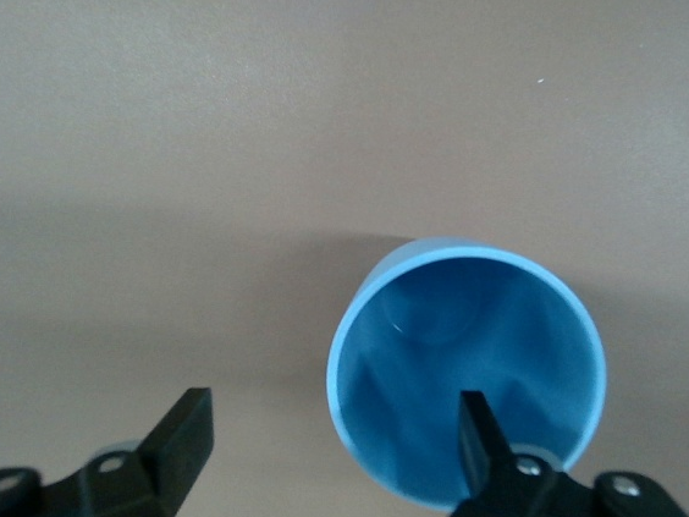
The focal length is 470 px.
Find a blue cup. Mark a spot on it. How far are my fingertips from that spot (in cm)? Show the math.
Where the fingertips would meet: at (339, 406), depth ≈ 16.4 cm
Blue cup: at (450, 317), depth ≈ 23.7 cm
Forward = object depth − fingertip depth = 23.7 − 16.4 = 7.3 cm
Right of the fingertips ≈ 5.1 cm
Down from the fingertips ≈ -1.8 cm
Straight-line distance = √(forward² + right² + down²) = √(7.3² + 5.1² + (-1.8)²) = 9.1 cm
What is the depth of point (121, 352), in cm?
24.7
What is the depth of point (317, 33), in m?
0.225
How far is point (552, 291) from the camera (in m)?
0.147
